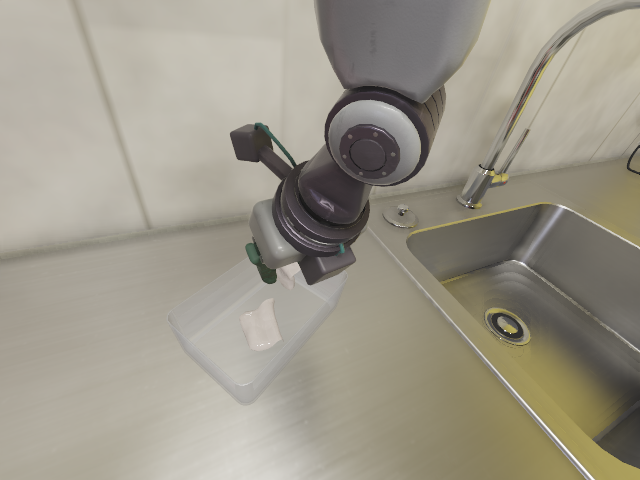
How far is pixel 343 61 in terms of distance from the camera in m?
0.109

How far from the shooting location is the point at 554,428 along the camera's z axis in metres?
0.290

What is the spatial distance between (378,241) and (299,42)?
0.307 m

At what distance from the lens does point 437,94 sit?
128 millimetres

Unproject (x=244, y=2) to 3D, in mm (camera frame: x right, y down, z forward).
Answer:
(-83, -260, 319)

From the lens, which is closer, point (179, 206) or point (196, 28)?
point (196, 28)

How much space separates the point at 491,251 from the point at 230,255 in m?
0.608

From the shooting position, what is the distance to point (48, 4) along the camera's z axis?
26.3 cm

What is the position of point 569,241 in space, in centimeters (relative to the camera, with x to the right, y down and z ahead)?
(57.2, 0.3, 66.8)

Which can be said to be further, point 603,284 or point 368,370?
point 603,284

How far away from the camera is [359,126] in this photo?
11.9 centimetres

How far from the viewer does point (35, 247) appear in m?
0.386

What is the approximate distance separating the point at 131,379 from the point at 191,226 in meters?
0.242

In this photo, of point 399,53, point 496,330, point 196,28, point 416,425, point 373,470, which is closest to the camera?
point 399,53

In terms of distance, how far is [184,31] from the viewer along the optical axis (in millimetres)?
313

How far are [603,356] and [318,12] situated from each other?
2.590 ft

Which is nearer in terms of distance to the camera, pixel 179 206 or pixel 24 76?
pixel 24 76

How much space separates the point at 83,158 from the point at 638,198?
117.5cm

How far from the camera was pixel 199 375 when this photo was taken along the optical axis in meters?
0.295

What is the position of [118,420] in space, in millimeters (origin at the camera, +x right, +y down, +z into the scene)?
(-178, 160, 258)

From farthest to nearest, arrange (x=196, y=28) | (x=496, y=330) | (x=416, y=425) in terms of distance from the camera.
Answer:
(x=496, y=330)
(x=196, y=28)
(x=416, y=425)

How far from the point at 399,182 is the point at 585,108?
2.929 ft

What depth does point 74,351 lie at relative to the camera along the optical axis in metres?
0.299
